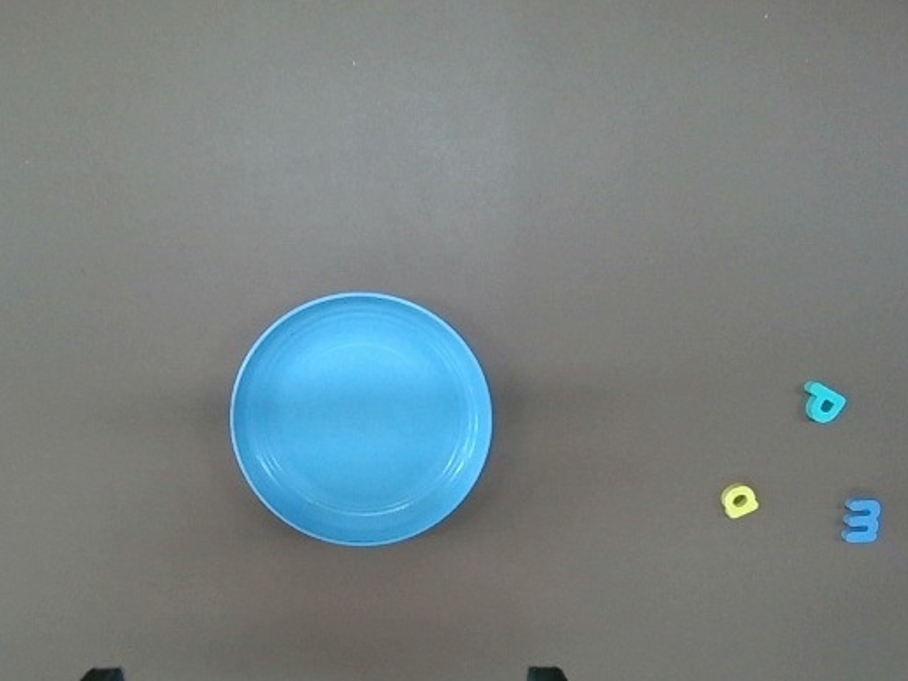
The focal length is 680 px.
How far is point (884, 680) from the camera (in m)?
0.585
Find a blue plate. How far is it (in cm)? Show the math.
Location: (359, 418)
Edge pixels: (230, 419), (490, 419)
Apparent span = 490 - 230 = 260 px
True span ≈ 19.6 cm
Distance from the camera = focal length · true span / apparent span = 680 · 19.6 / 260 = 51.3 cm
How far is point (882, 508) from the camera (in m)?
0.548
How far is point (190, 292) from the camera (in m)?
0.515
